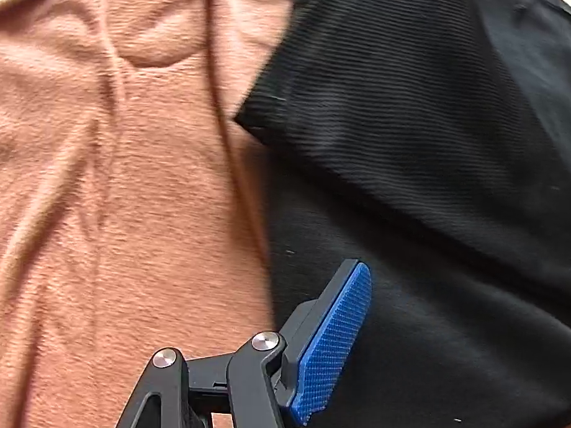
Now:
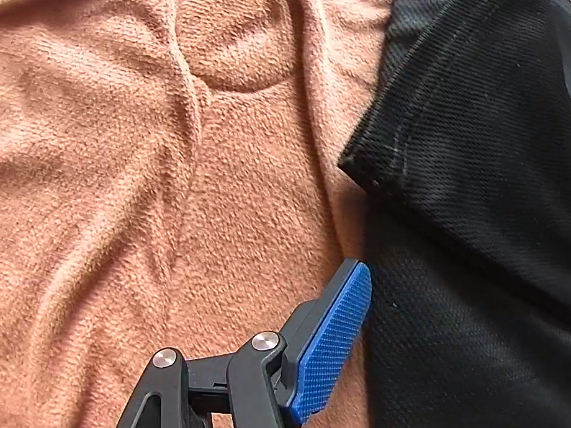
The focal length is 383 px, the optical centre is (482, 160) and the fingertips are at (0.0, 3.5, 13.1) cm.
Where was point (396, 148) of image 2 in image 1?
[285, 98]
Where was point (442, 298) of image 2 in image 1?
[341, 246]
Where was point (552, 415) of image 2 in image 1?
[486, 380]
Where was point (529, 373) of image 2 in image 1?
[454, 332]
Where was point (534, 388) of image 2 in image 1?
[462, 349]
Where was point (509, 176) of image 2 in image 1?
[415, 126]
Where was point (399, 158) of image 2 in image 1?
[287, 107]
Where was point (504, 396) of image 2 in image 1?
[422, 356]
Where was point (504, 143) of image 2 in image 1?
[409, 92]
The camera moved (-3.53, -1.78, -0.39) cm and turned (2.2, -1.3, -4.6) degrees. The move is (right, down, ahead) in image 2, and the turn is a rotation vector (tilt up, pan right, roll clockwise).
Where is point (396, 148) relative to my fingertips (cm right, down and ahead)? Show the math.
Same point in image 1: (285, 98)
Lens distortion: too large to triangulate
Estimated depth ≈ 12.9 cm
Right of the camera = (x - centre x) · depth / focal length = (396 - 482) · 12.9 / 383 = -2.9 cm
Down from the camera = (y - centre y) · depth / focal length = (148 - 160) · 12.9 / 383 = -0.4 cm
From the fingertips = (right, down, depth) - fingertips = (-2.9, -0.4, 12.9) - (0.0, 3.5, 13.1) = (-2.9, -3.9, -0.2) cm
Between the fingers? no
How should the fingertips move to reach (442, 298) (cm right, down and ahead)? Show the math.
Same point in image 1: (341, 246)
Lens distortion: small
Without the rotation = (341, 246) rotated by (-2.2, 1.3, 4.6) degrees = (343, 249)
Disparity in x = 343 - 442 = -99 px
Pixels from centre = 343 - 482 = -139 px
Depth = (focal length · move right - pixels from centre · move ahead) / disparity = (383 · (-3.53) - (-139) · (-0.39)) / (-99) = (-1351.99 - 54.21) / (-99) = -1406.2 / (-99) = 14.2 cm
Right of the camera ≈ -1.5 cm
Down from the camera ≈ 5.3 cm
From the fingertips = (right, down, depth) - fingertips = (-1.5, 5.3, 14.2) - (0.0, 3.5, 13.1) = (-1.5, 1.8, 1.1) cm
Between the fingers? no
